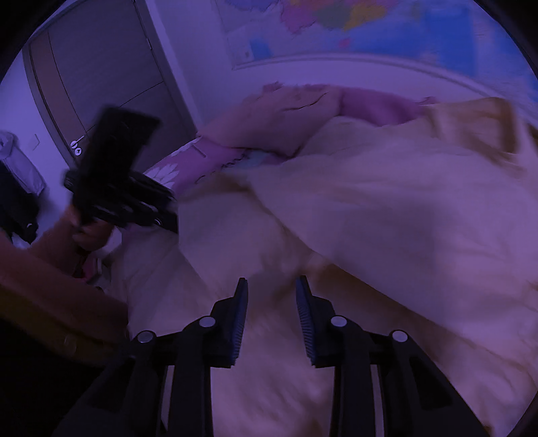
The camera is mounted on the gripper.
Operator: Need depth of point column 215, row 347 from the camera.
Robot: 6.6cm
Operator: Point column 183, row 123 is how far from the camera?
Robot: 126.3cm
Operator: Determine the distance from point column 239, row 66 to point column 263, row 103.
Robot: 35.7cm
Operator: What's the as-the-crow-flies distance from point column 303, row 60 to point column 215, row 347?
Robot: 56.9cm
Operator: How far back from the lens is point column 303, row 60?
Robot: 37.5cm
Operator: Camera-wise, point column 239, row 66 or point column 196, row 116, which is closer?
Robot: point column 239, row 66
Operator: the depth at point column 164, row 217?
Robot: 20.2cm
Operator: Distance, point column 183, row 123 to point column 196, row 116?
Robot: 17.8cm
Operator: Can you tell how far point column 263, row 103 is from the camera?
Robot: 39.9cm
